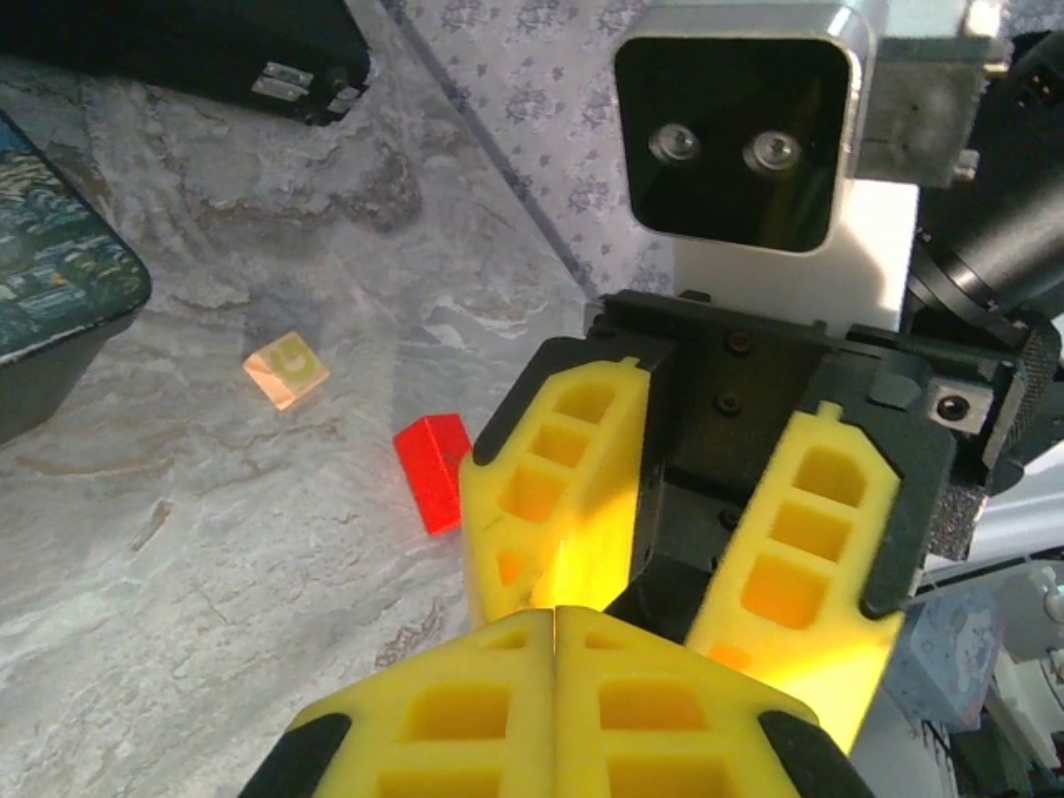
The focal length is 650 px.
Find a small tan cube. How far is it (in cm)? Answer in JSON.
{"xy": [286, 369], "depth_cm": 32.1}
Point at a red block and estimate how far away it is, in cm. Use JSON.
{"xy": [434, 444], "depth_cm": 35.4}
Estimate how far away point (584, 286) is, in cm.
71.3
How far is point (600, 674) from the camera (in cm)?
7.1
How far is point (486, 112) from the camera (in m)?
0.71
